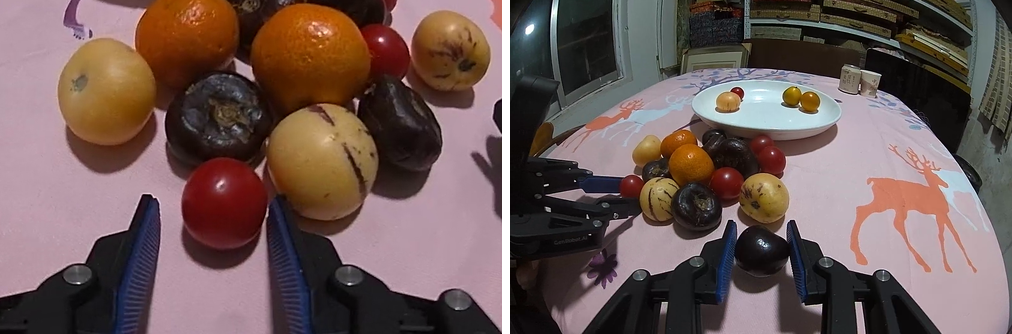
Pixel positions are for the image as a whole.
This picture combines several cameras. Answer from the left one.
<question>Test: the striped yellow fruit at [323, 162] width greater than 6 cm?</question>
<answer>no</answer>
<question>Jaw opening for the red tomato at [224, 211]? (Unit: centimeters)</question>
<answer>2.6 cm</answer>
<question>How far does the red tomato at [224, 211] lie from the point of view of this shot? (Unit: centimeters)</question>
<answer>10.6 cm</answer>
